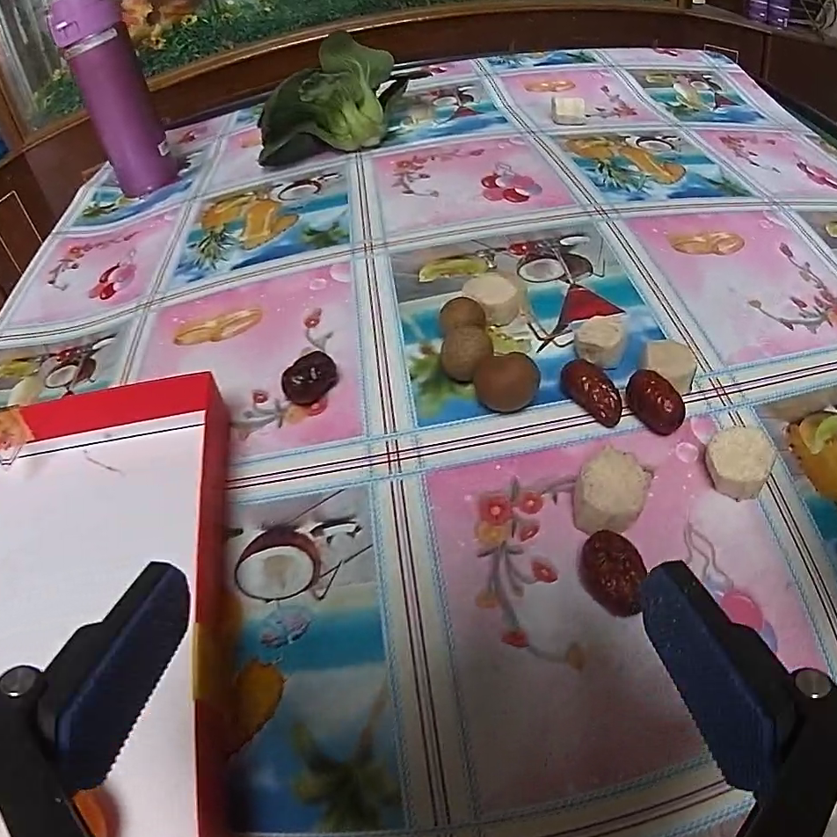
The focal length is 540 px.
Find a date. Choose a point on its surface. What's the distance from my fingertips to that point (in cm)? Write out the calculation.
Where the fingertips would meet: at (412, 555), depth ≈ 13.1 cm
Date: at (587, 384), depth ≈ 20.6 cm
Ahead = object depth − fingertip depth = 20.6 − 13.1 = 7.5 cm
Right of the fingertips ≈ 6.9 cm
Down from the fingertips ≈ -4.6 cm
Distance = √(ahead² + right² + down²) = √(7.5² + 6.9² + (-4.6)²) = 11.2 cm
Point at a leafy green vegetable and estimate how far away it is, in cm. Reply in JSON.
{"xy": [329, 106], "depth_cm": 37.4}
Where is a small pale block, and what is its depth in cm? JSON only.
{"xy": [665, 356], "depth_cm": 20.8}
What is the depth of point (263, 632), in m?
0.171
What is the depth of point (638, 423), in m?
0.205
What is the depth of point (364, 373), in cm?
24.4
